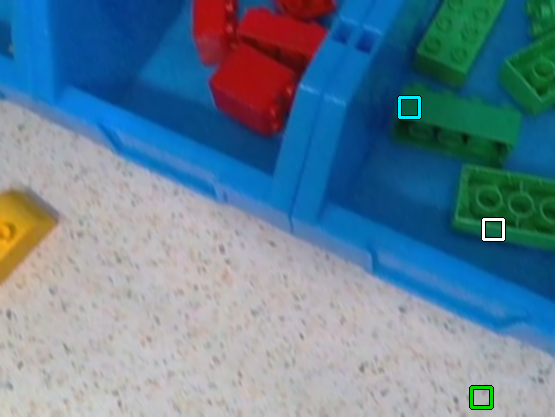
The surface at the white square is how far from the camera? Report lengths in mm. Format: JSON {"estimate_mm": 318}
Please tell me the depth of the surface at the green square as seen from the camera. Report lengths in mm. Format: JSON {"estimate_mm": 312}
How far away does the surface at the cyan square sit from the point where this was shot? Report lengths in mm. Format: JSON {"estimate_mm": 331}
